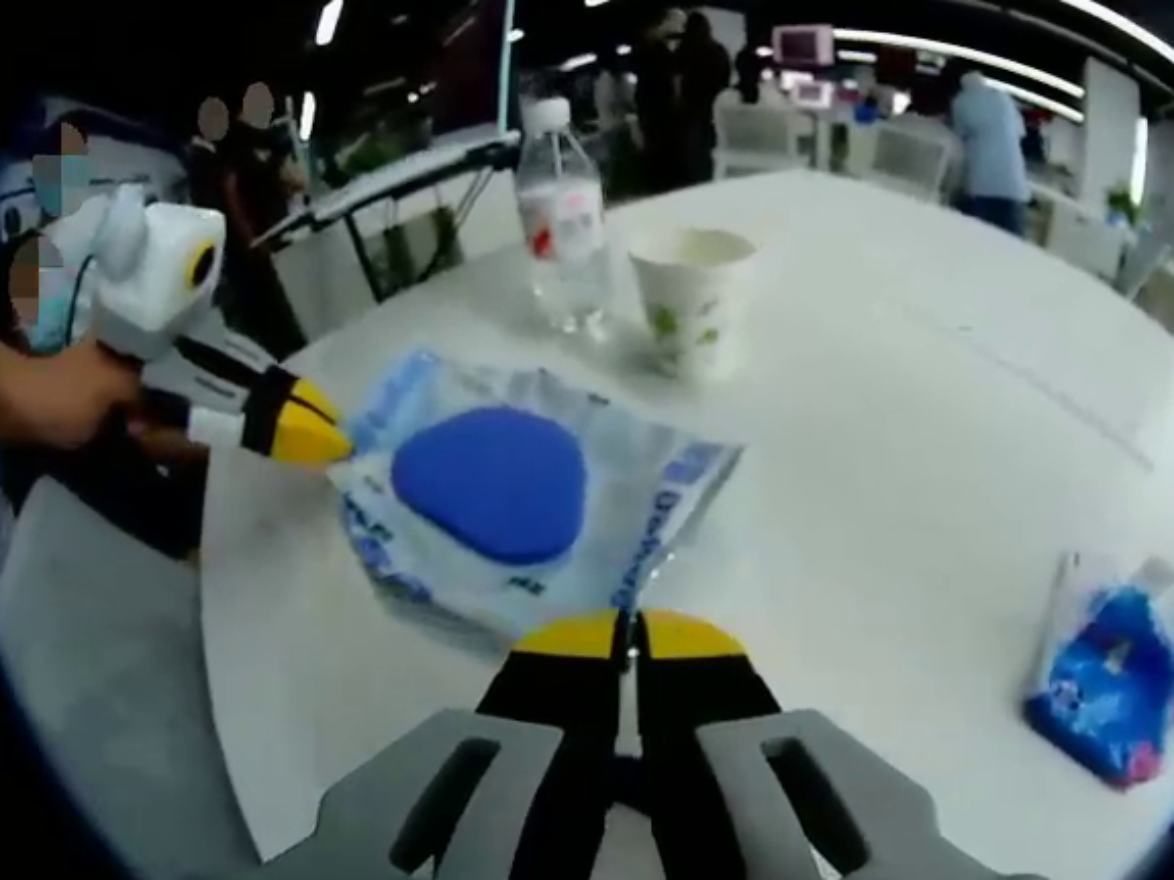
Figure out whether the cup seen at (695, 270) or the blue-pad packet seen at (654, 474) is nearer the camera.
blue-pad packet
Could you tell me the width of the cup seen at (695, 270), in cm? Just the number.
5.9
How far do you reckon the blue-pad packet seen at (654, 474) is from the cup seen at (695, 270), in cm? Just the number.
10.9
